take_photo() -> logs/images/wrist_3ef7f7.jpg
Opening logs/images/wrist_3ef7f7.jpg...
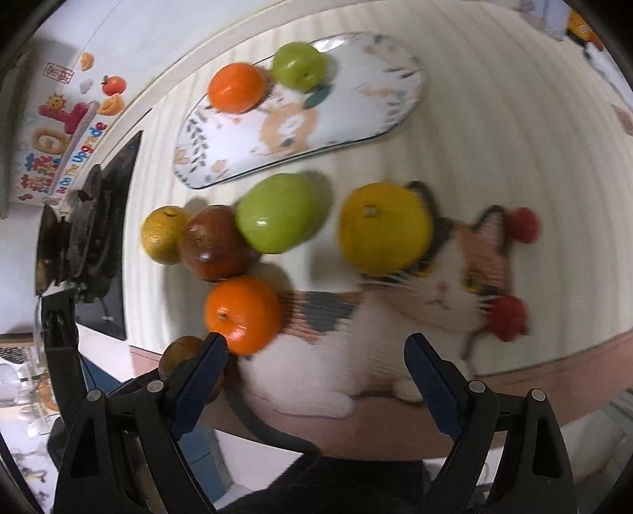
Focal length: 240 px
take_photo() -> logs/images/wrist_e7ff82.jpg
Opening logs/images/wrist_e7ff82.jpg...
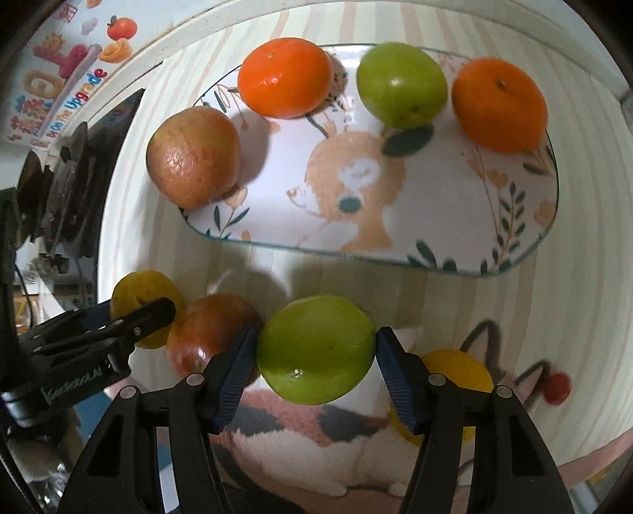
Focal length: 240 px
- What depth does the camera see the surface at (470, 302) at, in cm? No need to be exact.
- 13 cm
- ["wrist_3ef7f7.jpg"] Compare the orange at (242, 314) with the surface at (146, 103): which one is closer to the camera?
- The orange at (242, 314)
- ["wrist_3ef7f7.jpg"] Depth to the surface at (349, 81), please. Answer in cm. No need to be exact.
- 18 cm
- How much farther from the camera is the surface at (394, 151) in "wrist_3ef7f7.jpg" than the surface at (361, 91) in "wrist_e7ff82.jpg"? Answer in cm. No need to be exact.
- 7 cm
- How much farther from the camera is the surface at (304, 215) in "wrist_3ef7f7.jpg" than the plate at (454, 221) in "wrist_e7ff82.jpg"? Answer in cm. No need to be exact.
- 4 cm
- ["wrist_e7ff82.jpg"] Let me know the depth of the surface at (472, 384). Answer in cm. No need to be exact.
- 8 cm
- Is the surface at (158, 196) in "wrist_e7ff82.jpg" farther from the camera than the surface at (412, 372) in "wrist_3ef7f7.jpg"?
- Yes
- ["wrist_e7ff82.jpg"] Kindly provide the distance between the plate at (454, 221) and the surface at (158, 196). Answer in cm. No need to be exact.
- 25 cm
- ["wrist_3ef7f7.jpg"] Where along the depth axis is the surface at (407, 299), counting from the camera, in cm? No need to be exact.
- 17 cm
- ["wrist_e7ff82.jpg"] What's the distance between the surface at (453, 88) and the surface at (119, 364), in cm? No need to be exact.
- 23 cm
